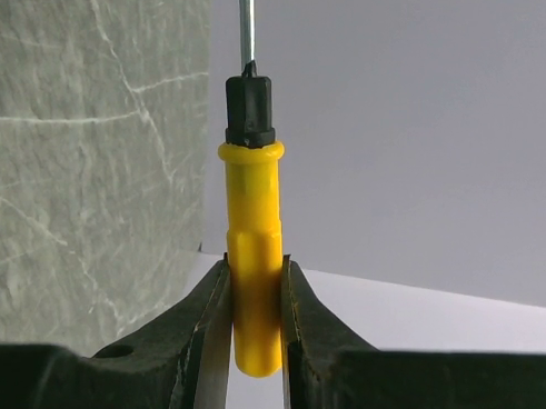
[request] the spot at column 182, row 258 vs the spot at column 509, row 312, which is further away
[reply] The spot at column 509, row 312
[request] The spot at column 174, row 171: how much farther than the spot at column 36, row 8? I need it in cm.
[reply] 33.0 centimetres
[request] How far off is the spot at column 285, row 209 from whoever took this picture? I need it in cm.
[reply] 80.8 centimetres
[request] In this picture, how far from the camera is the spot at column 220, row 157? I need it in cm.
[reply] 12.2 centimetres
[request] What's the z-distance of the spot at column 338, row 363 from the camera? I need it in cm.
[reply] 3.4 centimetres
